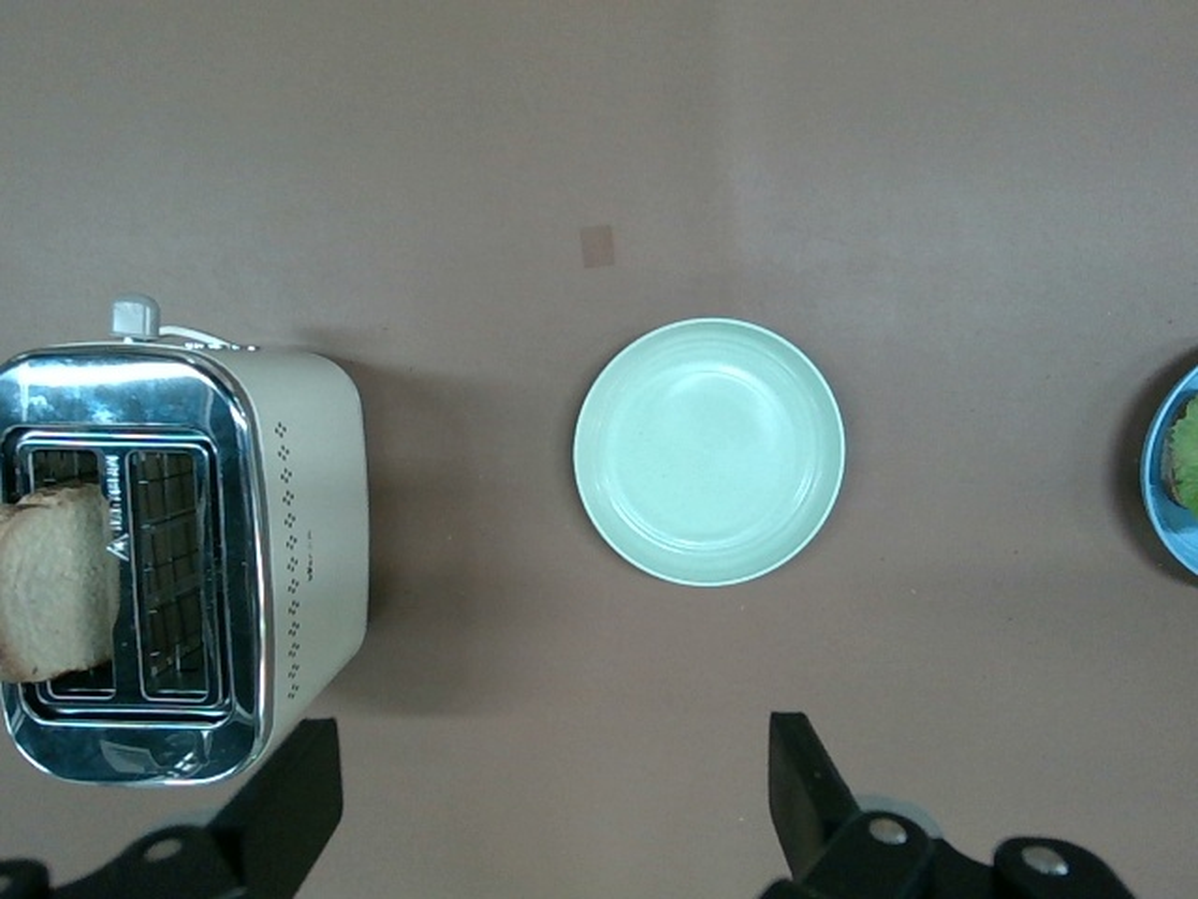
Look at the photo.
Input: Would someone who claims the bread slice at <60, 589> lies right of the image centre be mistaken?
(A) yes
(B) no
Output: (A)
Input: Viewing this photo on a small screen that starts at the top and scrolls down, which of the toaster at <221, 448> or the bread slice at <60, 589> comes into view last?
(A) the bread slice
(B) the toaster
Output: (A)
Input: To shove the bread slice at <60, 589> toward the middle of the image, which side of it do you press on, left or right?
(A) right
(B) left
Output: (B)
